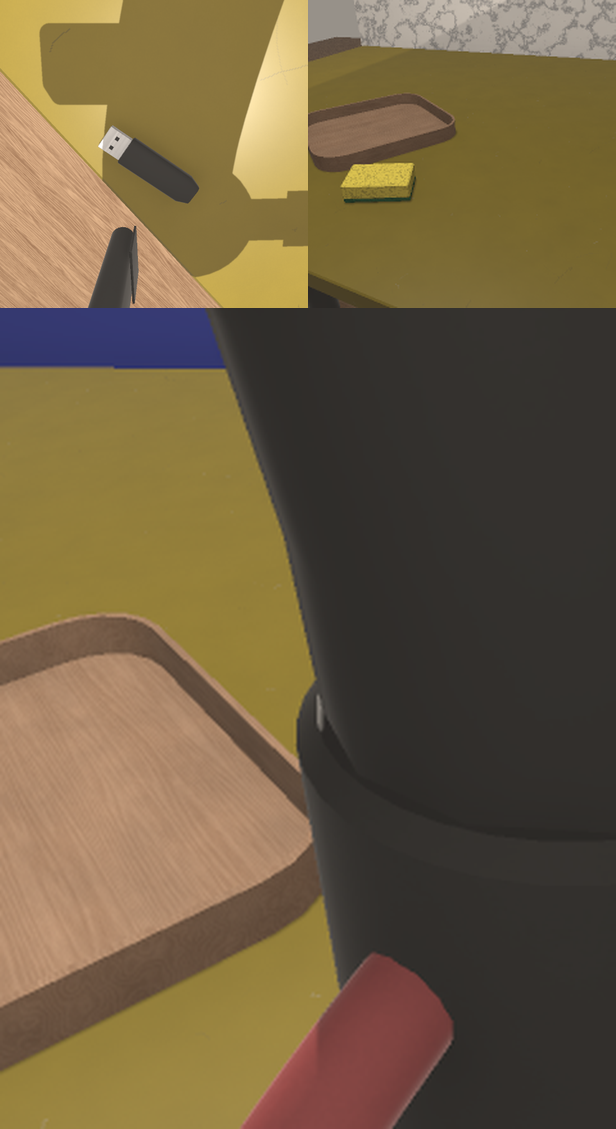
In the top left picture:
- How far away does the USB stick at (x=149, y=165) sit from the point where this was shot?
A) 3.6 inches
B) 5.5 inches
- B) 5.5 inches
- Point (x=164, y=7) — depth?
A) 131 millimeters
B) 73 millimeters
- A) 131 millimeters
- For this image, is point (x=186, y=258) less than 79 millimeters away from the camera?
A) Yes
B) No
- B) No
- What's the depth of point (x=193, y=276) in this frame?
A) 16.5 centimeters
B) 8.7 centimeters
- A) 16.5 centimeters
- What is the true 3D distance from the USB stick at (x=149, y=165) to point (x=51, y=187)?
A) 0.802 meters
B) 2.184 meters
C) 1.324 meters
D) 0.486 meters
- A) 0.802 meters
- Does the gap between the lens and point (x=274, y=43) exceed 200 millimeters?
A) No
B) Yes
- A) No
